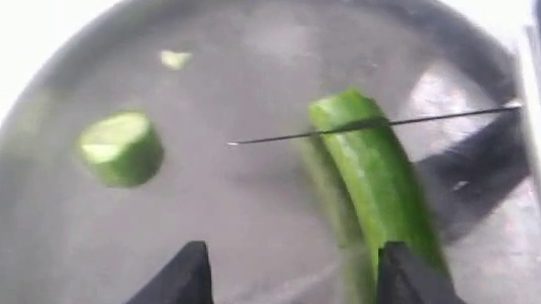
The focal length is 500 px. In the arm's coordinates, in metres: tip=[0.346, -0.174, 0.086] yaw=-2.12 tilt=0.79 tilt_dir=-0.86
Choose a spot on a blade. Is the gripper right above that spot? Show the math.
Blade: pixel (434, 117)
Spot straight below the gripper: (242, 299)
Error right in the picture ~ 0.085 m
Error up in the picture ~ 0.081 m
Picture right, in the arm's axes = (cos(yaw), sin(yaw)) = (cos(-2.12), sin(-2.12)) = (-0.522, -0.853)
Picture up, in the arm's axes = (-sin(yaw), cos(yaw)) = (0.853, -0.522)
Move = error right * picture right + error up * picture up = 0.085 * (-0.522, -0.853) + 0.081 * (0.853, -0.522) = (0.025, -0.115) m
Target = tip + move = (0.346, -0.174) + (0.025, -0.115) = (0.371, -0.289) m
Length of the move = sqrt(0.025**2 + (-0.115)**2) = 0.118 m
Lined up (within 0.02 m)? 0.118 >= 0.02, so no
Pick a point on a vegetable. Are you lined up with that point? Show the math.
Vegetable: pixel (121, 149)
Spot straight below the gripper: (242, 299)
Error right in the picture ~ -0.047 m
Error up in the picture ~ 0.051 m
Picture right, in the arm's axes = (cos(yaw), sin(yaw)) = (cos(-2.12), sin(-2.12)) = (-0.522, -0.853)
Picture up, in the arm's axes = (-sin(yaw), cos(yaw)) = (0.853, -0.522)
Move = error right * picture right + error up * picture up = -0.047 * (-0.522, -0.853) + 0.051 * (0.853, -0.522) = (0.068, 0.013) m
Target = tip + move = (0.346, -0.174) + (0.068, 0.013) = (0.414, -0.161) m
Length of the move = sqrt(0.068**2 + 0.013**2) = 0.069 m
Lined up (within 0.02 m)? 0.069 >= 0.02, so no
